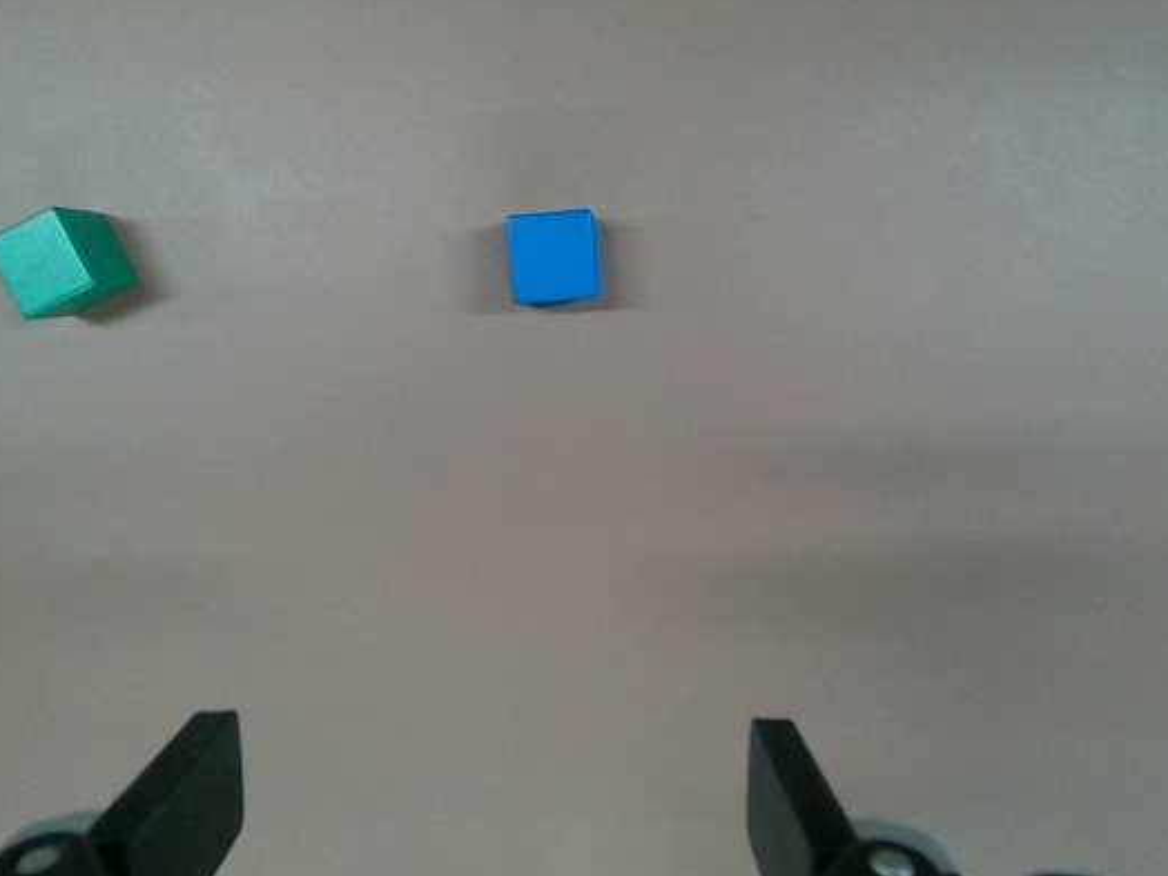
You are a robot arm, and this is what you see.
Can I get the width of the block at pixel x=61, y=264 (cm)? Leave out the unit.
6.3
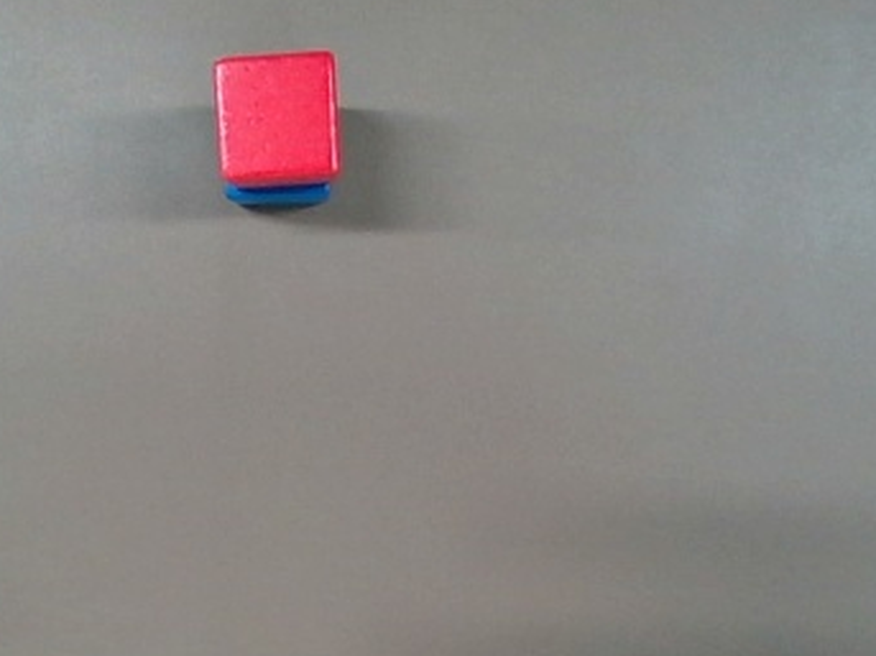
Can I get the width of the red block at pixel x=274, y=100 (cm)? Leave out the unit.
5.1
